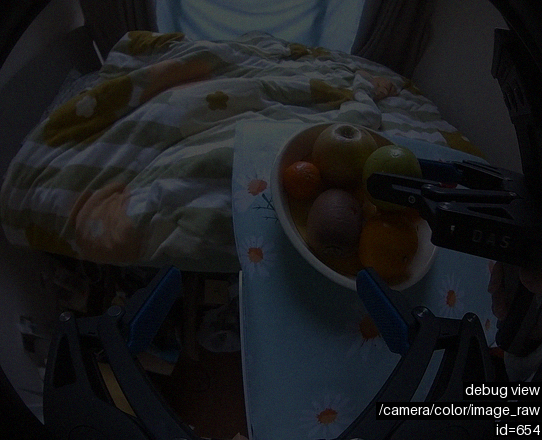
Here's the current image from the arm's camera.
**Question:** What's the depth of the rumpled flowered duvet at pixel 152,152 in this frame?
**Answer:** 0.465m

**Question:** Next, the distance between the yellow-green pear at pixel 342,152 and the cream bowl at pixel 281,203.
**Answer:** 0.072m

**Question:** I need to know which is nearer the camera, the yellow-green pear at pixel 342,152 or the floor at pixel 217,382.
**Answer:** the yellow-green pear

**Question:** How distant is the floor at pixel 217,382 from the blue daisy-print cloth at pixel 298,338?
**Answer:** 0.584m

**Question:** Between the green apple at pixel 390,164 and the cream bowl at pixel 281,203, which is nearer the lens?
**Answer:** the green apple

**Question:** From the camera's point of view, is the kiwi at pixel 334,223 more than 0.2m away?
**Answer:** no

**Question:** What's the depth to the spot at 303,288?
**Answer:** 0.172m

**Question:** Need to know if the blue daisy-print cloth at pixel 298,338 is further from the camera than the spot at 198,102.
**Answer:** no

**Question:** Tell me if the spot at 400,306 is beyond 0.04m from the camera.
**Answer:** yes

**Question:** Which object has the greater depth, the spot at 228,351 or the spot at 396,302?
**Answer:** the spot at 228,351

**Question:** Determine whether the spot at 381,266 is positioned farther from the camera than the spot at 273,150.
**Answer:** no

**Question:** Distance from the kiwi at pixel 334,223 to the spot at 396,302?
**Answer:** 0.094m

